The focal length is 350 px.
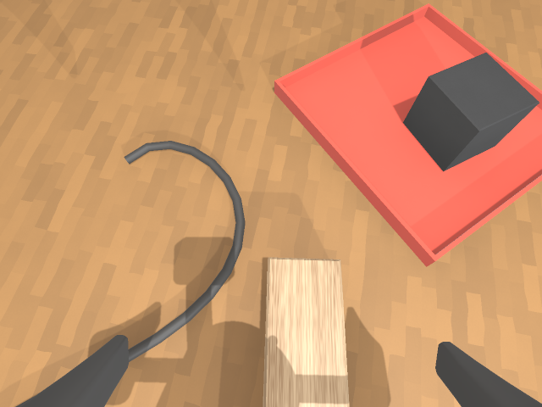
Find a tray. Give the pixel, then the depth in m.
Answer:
(388, 153), 0.260 m

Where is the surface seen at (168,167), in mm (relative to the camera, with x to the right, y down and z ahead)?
(-75, -26, 256)

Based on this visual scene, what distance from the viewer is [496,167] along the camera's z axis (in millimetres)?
255

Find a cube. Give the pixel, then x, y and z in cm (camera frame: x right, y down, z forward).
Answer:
(467, 110), at (12.2, -5.7, 21.5)

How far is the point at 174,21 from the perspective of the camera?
1.060 feet

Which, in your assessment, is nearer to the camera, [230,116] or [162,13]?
[230,116]

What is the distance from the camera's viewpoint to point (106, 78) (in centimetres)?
29.3

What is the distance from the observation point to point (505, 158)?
259 mm

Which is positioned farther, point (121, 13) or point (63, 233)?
point (121, 13)

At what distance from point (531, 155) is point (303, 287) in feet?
0.67

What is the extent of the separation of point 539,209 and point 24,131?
38.5 cm

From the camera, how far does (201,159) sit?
10.01 inches

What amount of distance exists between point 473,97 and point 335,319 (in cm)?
16.2

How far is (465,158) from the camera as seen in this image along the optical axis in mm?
249

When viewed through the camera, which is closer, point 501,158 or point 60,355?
point 60,355

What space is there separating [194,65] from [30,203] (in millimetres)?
166

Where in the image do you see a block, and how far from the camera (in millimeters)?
(305, 334), 185 millimeters

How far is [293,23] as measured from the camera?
324 millimetres

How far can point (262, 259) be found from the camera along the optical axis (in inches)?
8.96

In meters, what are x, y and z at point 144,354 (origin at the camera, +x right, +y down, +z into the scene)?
(-0.074, 0.088, 0.202)
